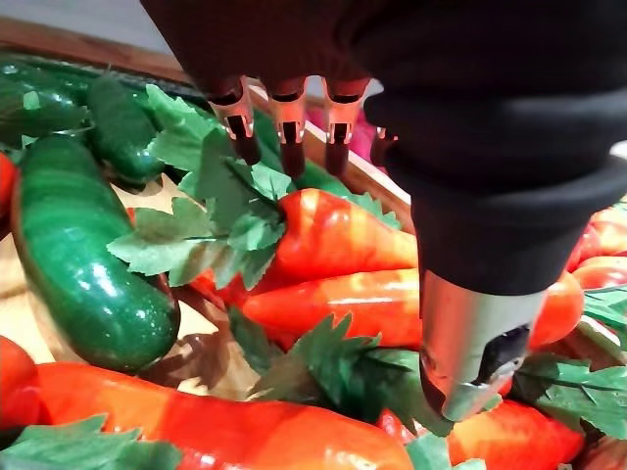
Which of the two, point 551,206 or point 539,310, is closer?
point 551,206

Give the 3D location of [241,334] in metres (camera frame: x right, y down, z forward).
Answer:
(-0.037, 0.042, 0.137)

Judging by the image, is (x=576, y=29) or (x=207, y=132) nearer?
(x=576, y=29)

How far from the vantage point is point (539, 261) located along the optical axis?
0.197ft

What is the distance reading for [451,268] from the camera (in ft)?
0.218

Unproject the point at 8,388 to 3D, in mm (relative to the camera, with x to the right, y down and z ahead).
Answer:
(-87, 40, 81)

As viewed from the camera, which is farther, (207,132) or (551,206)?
(207,132)

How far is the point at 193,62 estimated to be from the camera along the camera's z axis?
89 millimetres

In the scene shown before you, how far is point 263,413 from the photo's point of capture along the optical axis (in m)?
0.093

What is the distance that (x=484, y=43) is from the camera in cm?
4.2

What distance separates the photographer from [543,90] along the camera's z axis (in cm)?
4.2

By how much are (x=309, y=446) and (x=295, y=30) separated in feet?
0.348

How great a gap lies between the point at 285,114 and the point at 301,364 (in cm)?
10.6

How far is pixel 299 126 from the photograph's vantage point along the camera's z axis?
5.68 inches

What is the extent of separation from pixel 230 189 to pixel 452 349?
10.1cm

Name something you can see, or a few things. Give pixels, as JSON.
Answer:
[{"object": "carrots", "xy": [338, 235]}]

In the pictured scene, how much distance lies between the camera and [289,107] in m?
0.129
